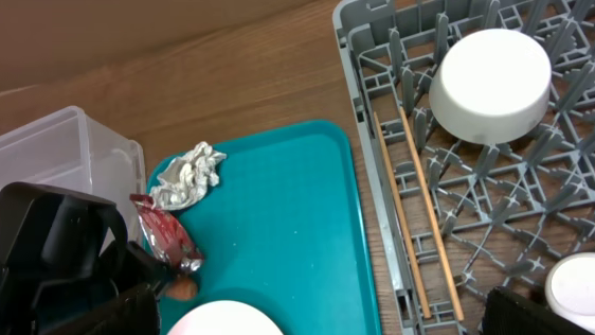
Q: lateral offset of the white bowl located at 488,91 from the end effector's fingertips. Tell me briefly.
158 millimeters to the right.
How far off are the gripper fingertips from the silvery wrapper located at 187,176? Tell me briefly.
410 millimeters from the fingertips.
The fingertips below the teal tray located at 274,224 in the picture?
Yes.
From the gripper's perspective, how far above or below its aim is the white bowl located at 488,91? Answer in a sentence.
Nudge it 12 millimeters up.
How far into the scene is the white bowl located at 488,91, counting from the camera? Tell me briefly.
Close to 325 millimeters.
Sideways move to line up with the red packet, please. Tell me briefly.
Estimate: 182 millimeters to the left.
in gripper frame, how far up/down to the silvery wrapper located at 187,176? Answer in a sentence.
You'd move 118 millimeters down.
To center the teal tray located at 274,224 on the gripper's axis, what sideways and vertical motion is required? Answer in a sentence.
It's 60 millimeters to the left and 164 millimeters down in the gripper's frame.
